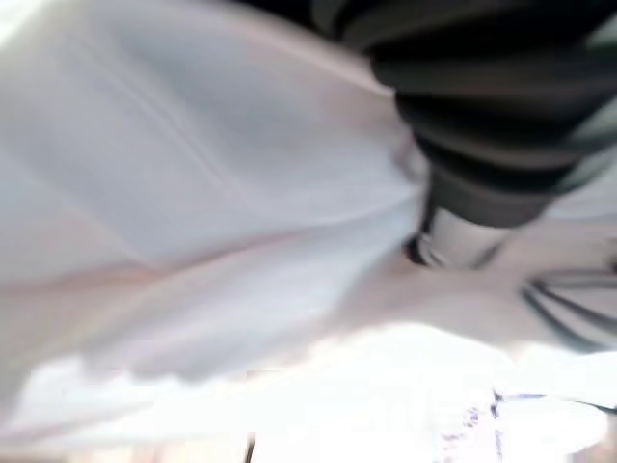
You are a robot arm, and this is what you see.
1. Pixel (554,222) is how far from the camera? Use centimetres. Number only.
10.3
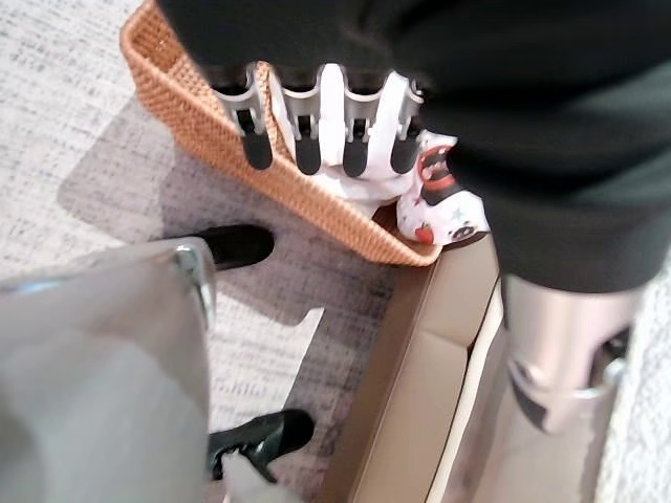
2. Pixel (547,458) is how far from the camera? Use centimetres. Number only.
33.1
